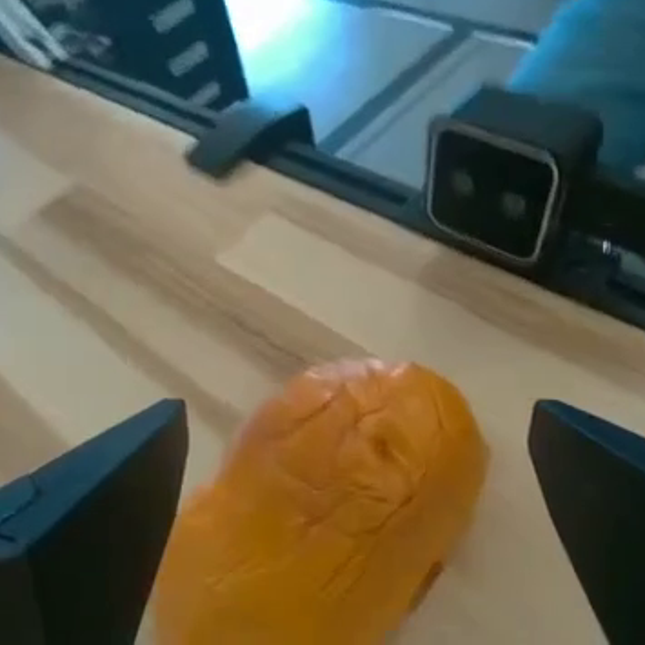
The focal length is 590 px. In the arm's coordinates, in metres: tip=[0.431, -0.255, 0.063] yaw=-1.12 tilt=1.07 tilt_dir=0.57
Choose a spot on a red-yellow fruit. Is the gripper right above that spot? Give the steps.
Red-yellow fruit: at (322, 527)
Spot straight below the gripper: (387, 483)
Offset right in the image ≈ -0.015 m
Offset up in the image ≈ -0.008 m
Image right, in the arm's axes = (cos(yaw), sin(yaw)) = (cos(-1.12), sin(-1.12)) = (0.436, -0.900)
Image up, in the arm's axes = (-sin(yaw), cos(yaw)) = (0.900, 0.436)
Move = offset right × image right + offset up × image up = -0.015 × (0.436, -0.900) + (-0.008) × (0.900, 0.436) = (-0.014, 0.010) m
New position = tip + move = (0.431, -0.255) + (-0.014, 0.010) = (0.417, -0.245) m
Distance to move = √((-0.014)² + 0.010²) = 0.017 m
Lined up (within 0.02 m)? 0.017 < 0.02, so yes
